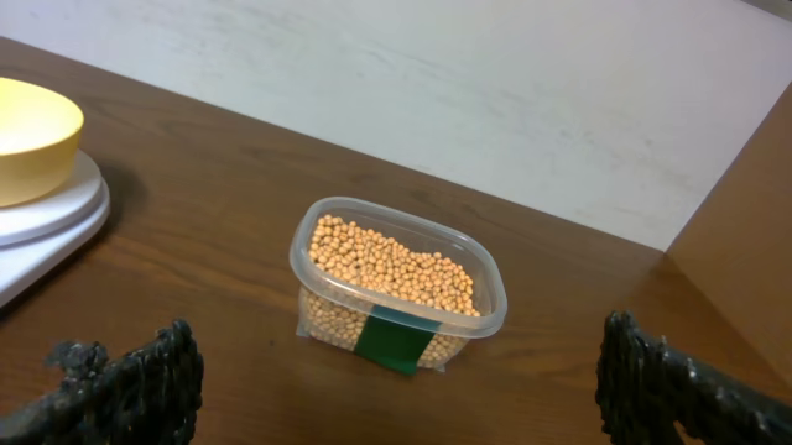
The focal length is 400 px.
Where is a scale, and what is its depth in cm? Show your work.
Position in the image: (47, 224)
Edges: (24, 203), (65, 257)
Size in the image = sqrt((65 - 24)**2 + (257 - 203)**2) = 68 px
True size ~ 4.2 cm
Distance = focal length * true size / size in the image = 400 * 4.2 / 68 = 24.7 cm
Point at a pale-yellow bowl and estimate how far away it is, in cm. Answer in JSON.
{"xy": [40, 115], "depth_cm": 29.7}
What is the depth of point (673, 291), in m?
0.561
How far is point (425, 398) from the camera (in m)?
0.284
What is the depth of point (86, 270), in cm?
28.8
